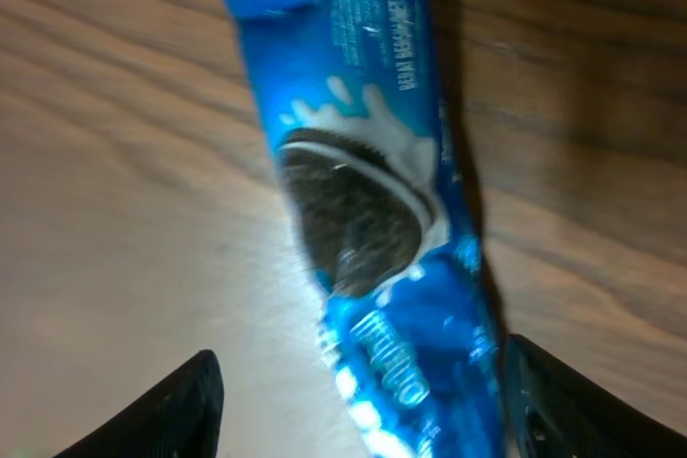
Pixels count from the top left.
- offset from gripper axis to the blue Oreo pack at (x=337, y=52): 0 cm to the left and 7 cm up
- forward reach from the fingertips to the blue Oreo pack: 3 cm
